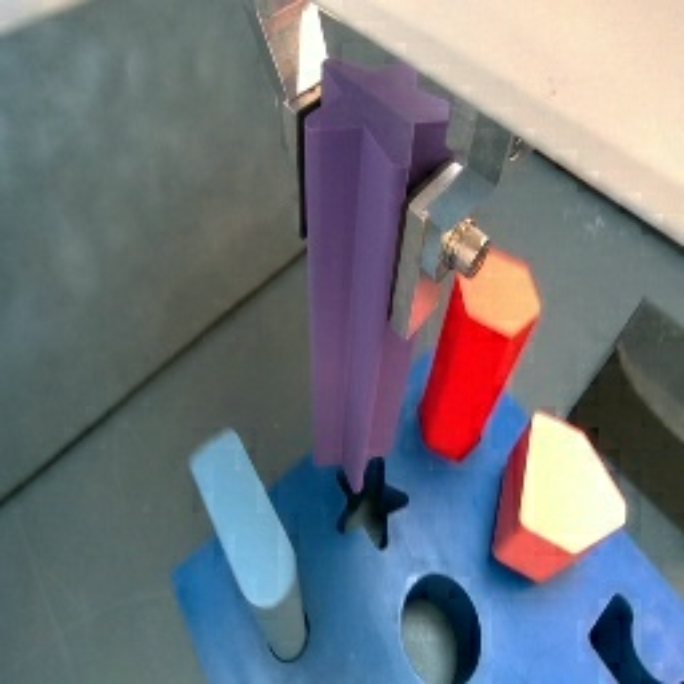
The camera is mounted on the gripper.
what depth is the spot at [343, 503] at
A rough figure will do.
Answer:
About 26 cm.
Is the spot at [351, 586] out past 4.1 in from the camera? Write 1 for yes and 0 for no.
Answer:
1
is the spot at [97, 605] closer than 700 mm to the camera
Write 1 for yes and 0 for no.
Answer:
1
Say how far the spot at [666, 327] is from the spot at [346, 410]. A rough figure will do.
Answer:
About 31 cm.
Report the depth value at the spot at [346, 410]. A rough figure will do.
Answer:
About 20 cm.
